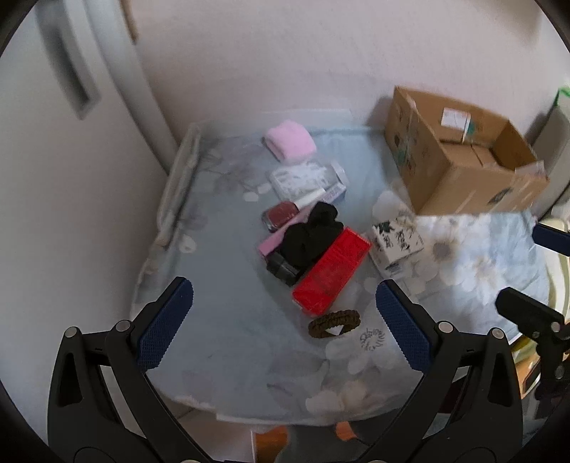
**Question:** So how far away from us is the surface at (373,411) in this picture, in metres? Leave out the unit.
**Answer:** 0.131

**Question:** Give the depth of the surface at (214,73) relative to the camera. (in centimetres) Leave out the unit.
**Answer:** 27.0

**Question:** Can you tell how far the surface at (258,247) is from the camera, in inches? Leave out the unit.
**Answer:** 8.7

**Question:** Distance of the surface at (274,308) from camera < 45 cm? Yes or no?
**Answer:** yes

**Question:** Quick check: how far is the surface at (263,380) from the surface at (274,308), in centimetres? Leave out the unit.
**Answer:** 7.1

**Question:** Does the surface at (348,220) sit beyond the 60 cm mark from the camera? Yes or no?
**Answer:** no

